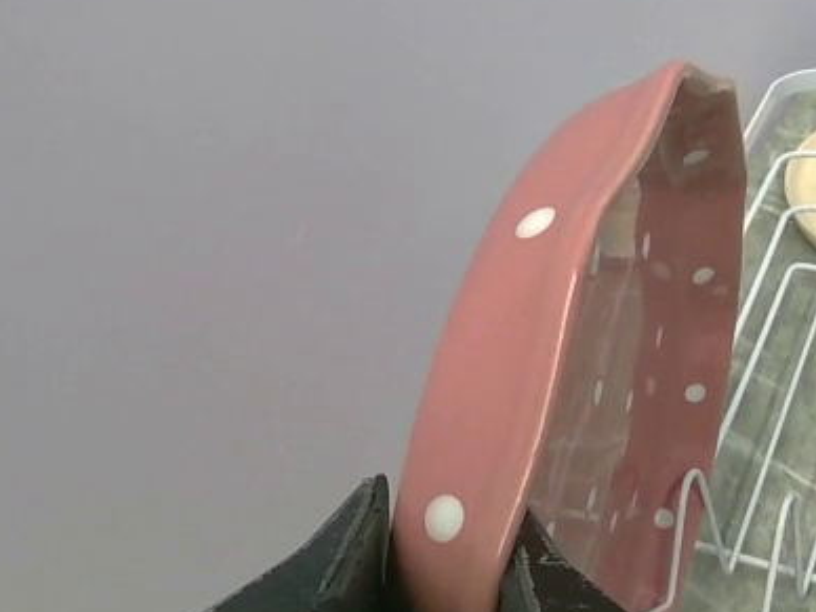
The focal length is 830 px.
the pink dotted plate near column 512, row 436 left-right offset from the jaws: 0.4in to the right
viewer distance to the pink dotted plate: 4.7in
